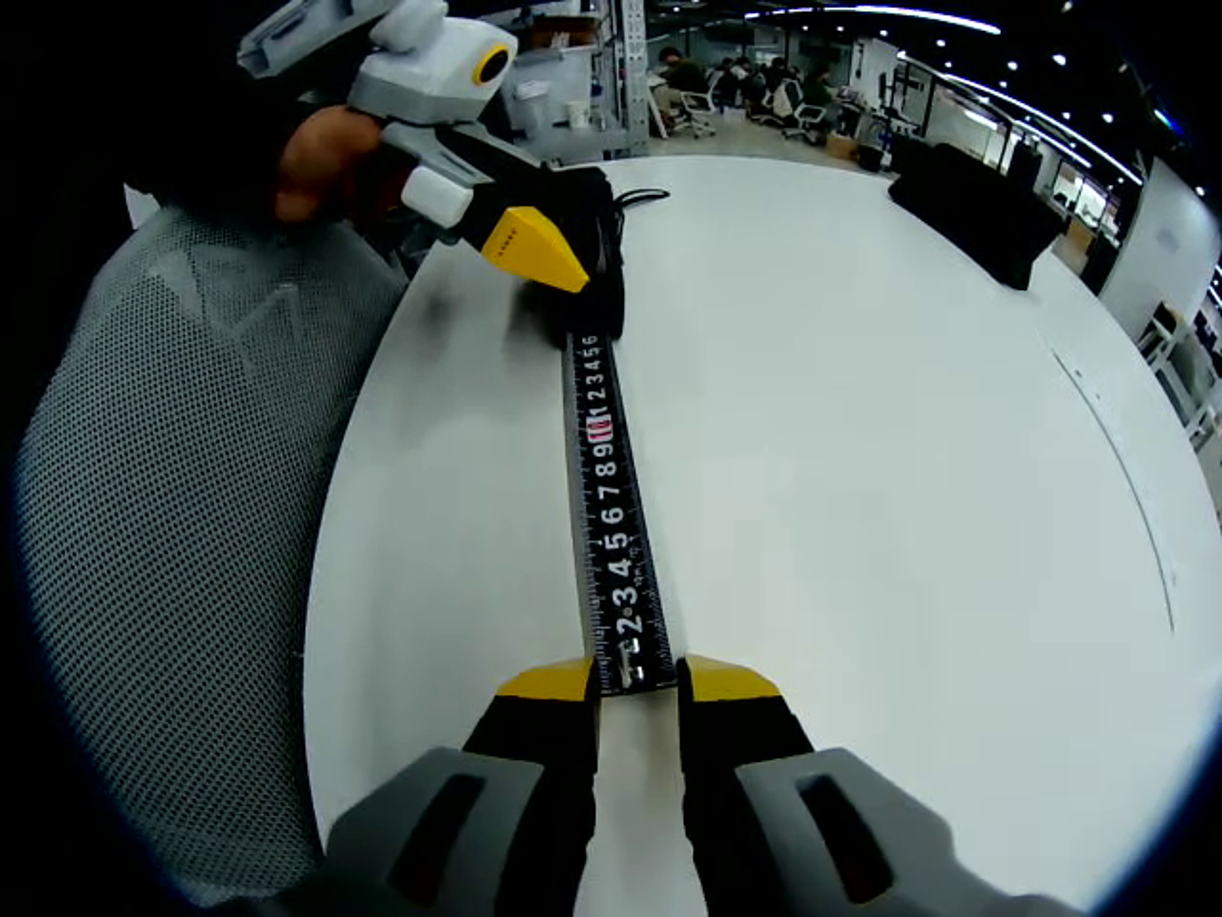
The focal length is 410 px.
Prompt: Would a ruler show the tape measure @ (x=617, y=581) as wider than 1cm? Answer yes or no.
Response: Yes

